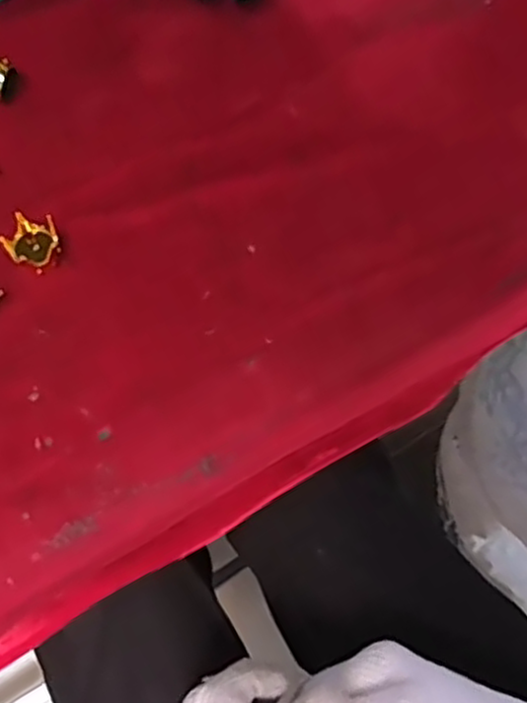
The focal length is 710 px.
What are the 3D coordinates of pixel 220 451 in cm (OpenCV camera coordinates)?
(-2.1, 5.0, 34.9)

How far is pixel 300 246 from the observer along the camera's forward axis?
401mm

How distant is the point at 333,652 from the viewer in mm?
439

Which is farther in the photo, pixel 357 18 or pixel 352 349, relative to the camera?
pixel 357 18

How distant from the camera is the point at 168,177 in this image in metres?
0.412

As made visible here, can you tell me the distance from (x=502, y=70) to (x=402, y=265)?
152mm

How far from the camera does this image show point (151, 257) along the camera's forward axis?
0.391 m

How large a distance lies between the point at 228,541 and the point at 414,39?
0.348 metres

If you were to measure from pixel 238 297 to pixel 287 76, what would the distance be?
15.3 centimetres

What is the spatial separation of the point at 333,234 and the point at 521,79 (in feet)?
0.526

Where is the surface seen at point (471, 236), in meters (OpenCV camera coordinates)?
(0.116, -0.064, 0.410)

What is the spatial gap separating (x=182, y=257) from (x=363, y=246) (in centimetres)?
10.1

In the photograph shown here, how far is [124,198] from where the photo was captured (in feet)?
1.329

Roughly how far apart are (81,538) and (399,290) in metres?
0.211

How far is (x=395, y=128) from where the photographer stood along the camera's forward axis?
1.429 feet

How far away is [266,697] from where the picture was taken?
0.344 metres

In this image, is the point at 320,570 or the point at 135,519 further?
the point at 320,570

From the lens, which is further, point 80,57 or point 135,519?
point 80,57

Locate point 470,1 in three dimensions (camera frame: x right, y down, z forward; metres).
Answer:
(0.131, -0.222, 0.475)

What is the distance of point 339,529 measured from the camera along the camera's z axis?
0.416 metres

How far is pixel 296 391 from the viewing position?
36.2cm

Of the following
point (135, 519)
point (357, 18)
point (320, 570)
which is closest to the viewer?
point (135, 519)

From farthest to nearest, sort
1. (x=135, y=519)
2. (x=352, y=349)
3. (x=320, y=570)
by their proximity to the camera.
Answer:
(x=320, y=570) → (x=352, y=349) → (x=135, y=519)
